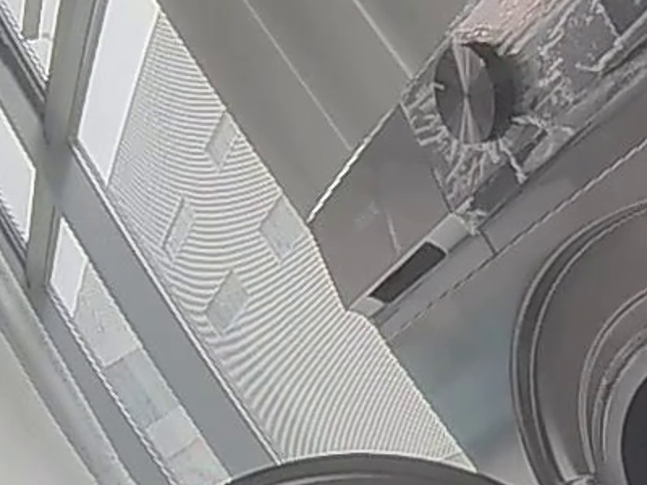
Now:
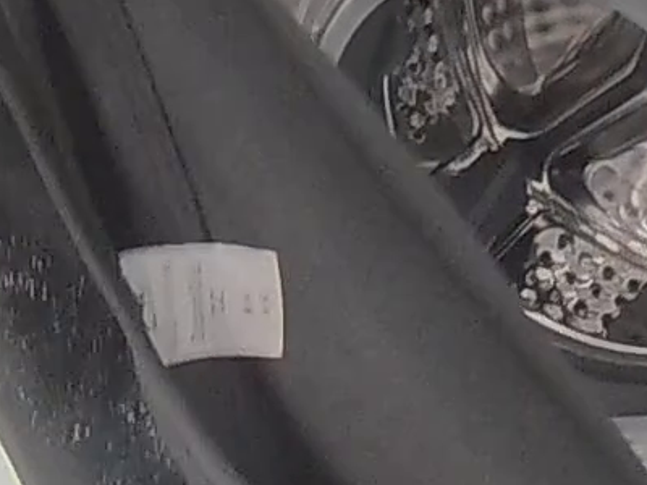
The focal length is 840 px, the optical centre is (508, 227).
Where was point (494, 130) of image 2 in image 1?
out of view
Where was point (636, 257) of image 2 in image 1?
out of view
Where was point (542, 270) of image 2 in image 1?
out of view
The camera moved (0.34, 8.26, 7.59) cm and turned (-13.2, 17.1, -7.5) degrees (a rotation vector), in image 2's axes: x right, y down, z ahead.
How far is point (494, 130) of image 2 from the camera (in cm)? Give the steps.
Match in image 1: out of view, so can't triangulate
Depth by eye: about 82.5 cm
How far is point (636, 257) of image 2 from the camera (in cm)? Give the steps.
Match in image 1: out of view, so can't triangulate
Depth by eye: about 73.9 cm
